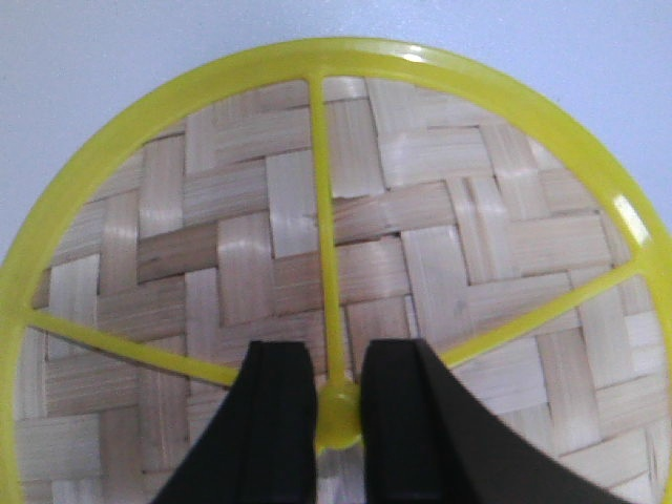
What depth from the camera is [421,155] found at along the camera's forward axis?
0.152 meters

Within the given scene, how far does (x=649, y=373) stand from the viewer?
146 mm

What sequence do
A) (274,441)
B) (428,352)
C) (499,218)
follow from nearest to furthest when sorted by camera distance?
(274,441) → (428,352) → (499,218)

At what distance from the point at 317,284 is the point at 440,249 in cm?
3.5

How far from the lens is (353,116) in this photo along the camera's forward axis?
0.154 meters

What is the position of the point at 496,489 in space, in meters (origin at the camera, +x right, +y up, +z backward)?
(0.021, -0.032, -0.067)

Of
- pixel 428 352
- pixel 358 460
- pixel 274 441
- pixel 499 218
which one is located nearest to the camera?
pixel 274 441

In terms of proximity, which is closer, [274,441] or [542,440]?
[274,441]

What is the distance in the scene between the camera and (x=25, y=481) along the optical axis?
0.142m

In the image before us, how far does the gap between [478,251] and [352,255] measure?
3.6 centimetres

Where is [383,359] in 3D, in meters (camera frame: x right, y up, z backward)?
(0.011, -0.025, -0.107)

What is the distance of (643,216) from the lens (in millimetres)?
155

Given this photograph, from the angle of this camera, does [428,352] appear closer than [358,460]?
Yes

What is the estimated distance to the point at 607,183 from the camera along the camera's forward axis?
0.156m

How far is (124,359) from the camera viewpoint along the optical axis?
140mm

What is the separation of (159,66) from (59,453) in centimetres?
23.9

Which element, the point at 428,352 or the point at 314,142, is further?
the point at 314,142

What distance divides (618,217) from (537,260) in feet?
0.099

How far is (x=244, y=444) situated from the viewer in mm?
81

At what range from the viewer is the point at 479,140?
15.8 cm

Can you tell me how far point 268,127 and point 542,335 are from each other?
9.7cm

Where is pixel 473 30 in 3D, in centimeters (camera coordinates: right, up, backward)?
(8.9, 13.2, -33.0)

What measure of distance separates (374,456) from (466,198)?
8.5 centimetres
